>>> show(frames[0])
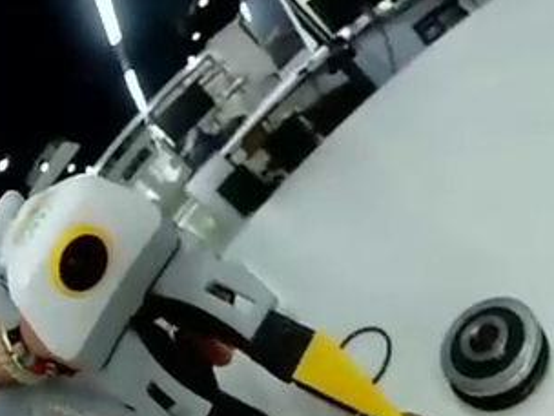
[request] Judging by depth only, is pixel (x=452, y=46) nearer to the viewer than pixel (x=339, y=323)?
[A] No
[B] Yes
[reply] [A]
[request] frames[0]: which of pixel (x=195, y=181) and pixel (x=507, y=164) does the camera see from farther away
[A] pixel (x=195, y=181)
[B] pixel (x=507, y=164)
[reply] [A]
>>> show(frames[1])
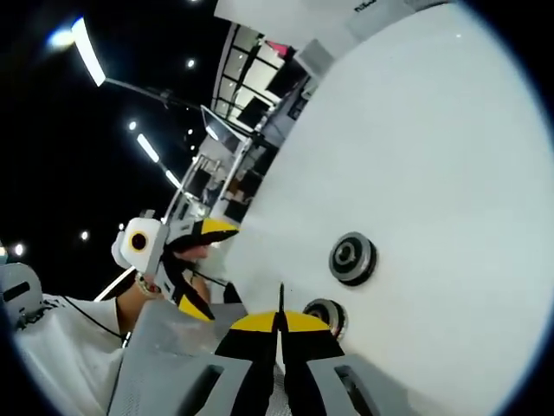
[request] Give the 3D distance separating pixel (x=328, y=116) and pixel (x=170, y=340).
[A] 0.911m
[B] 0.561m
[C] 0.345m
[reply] [B]
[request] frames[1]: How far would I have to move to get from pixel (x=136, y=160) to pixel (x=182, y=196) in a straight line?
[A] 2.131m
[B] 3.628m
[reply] [A]
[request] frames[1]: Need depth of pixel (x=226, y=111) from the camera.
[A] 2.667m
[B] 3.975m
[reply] [B]
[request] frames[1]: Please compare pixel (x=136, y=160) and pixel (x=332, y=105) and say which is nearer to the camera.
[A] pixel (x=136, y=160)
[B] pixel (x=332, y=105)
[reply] [B]
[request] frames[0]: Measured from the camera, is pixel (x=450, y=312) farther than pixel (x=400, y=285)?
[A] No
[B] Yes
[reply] [A]
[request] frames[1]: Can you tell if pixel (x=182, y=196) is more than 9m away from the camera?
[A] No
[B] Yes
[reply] [A]
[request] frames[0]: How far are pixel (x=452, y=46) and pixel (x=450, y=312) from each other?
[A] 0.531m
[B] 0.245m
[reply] [A]
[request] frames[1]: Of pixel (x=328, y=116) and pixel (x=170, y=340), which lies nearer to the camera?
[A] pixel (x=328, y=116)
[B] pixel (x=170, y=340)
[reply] [B]
